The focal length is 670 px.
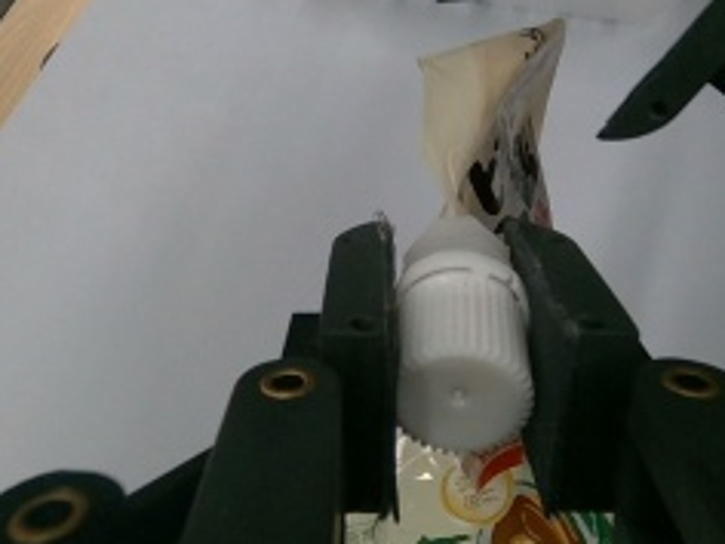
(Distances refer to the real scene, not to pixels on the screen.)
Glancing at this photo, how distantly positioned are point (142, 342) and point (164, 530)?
0.282 m

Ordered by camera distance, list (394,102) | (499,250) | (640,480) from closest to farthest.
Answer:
(640,480)
(499,250)
(394,102)

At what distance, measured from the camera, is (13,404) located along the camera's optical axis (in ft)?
1.109

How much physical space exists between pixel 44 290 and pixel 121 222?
0.053 m

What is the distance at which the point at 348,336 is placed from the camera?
0.079 m

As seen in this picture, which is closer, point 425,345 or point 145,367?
point 425,345

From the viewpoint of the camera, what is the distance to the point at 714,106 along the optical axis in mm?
318

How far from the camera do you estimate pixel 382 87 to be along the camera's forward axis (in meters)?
0.366

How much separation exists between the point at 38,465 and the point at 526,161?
0.291 meters

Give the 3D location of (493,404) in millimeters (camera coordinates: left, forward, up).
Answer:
(-17, 88, -17)

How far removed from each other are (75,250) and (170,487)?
32.8 cm

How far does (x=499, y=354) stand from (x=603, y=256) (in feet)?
0.770

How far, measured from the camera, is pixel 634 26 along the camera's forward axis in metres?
0.346

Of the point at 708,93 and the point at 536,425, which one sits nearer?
the point at 536,425

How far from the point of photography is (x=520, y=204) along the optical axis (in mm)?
129

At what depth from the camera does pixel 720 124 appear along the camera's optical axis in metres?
0.314

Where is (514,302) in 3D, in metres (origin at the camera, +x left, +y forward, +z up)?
(-0.021, 0.094, -0.004)

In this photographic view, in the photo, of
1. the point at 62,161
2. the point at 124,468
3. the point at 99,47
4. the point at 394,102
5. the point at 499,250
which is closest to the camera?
the point at 499,250

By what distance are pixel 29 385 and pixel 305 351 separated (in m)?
0.300

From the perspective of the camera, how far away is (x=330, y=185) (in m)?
0.348

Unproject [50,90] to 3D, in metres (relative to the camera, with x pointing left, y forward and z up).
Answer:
(0.198, 0.422, 0.115)

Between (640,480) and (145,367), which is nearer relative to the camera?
(640,480)

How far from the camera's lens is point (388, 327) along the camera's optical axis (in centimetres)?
8.4
